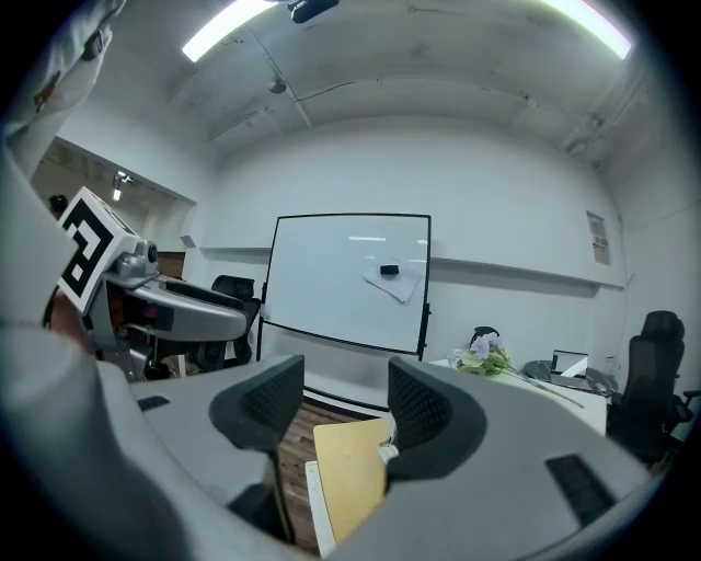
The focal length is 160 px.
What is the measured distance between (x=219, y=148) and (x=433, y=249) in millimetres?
3449

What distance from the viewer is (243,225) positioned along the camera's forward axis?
5.403ft

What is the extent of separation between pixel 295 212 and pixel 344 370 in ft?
4.934

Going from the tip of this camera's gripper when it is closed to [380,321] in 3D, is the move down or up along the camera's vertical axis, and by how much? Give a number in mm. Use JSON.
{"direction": "down", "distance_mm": 224}

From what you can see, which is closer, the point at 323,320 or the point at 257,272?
the point at 323,320

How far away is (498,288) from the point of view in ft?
3.484

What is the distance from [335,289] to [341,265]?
0.545 ft

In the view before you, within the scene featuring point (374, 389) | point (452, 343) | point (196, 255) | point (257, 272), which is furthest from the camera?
point (196, 255)

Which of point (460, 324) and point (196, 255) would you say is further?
point (196, 255)

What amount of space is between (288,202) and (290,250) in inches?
24.25

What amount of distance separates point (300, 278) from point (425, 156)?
149.4cm

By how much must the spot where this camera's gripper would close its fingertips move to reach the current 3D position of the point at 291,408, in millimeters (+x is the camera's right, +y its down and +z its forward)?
(-25, 20, -31)

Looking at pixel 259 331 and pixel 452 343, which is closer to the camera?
pixel 452 343

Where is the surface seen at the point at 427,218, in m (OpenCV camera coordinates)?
(0.514, -0.382, 0.989)

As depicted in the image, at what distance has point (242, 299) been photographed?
1.180 m

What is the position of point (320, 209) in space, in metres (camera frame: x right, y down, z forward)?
(-0.251, -0.594, 1.391)

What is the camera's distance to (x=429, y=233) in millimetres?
979

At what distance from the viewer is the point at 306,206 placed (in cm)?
143.7

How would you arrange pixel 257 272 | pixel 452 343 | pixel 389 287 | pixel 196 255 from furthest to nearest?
1. pixel 196 255
2. pixel 257 272
3. pixel 452 343
4. pixel 389 287

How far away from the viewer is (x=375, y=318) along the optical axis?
101.3cm

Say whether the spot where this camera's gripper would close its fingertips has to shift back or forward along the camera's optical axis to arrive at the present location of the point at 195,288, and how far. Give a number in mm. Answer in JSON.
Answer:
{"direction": "forward", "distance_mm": 41}

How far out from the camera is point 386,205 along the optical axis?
123.7 centimetres

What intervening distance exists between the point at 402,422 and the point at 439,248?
1.229 m

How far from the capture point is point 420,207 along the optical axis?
1.163m

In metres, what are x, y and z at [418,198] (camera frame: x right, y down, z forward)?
(0.549, -0.613, 1.171)

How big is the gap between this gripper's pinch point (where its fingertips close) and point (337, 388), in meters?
1.529

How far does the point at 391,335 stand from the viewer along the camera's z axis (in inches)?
38.38
